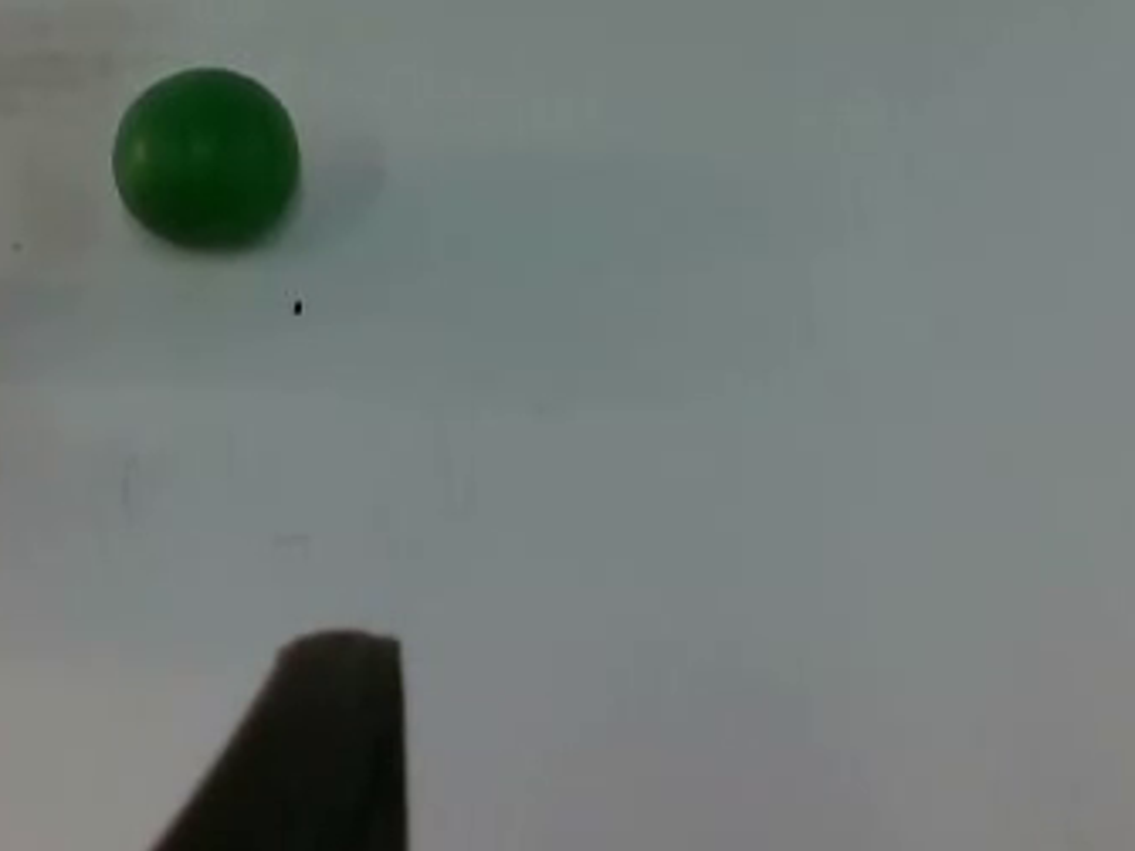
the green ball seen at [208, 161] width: 4.3 cm
